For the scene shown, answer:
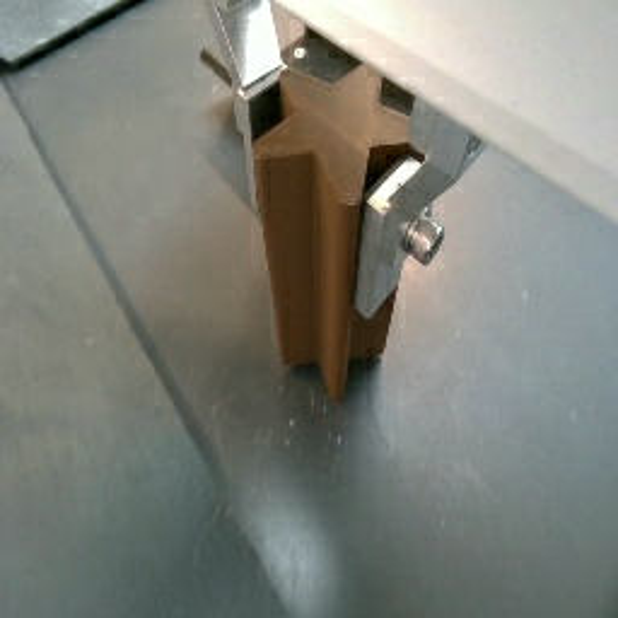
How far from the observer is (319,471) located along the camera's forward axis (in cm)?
17.7

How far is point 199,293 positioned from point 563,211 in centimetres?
22.7

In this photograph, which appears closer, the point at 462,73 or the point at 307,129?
the point at 462,73

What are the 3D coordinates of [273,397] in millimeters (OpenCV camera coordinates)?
(-14, 34, 194)

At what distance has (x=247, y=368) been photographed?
202 millimetres

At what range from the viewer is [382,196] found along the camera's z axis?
10.7 centimetres

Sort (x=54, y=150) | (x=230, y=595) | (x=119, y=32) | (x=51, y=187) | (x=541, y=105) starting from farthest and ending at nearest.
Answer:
(x=119, y=32) → (x=54, y=150) → (x=51, y=187) → (x=230, y=595) → (x=541, y=105)

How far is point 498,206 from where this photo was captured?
9.31 inches

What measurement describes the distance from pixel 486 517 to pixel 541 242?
5.13 inches

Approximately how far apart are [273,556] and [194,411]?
0.221 feet

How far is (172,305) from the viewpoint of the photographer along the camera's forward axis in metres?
0.223

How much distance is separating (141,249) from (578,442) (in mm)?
255

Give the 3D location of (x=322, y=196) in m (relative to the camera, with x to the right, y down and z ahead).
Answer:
(0.006, -0.026, 0.117)

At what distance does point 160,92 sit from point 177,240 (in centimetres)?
13.1

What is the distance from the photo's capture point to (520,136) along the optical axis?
2.56 inches

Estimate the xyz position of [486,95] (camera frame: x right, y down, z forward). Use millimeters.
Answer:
(33, -29, 67)

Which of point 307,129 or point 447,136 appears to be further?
point 307,129

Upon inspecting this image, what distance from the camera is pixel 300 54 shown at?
30.2 cm

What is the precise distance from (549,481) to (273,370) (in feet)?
0.441

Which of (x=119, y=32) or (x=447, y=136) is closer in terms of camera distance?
(x=447, y=136)

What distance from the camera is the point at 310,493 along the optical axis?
0.173 metres

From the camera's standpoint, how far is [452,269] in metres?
0.219

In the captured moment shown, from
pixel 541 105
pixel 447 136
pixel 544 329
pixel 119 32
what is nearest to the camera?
pixel 541 105
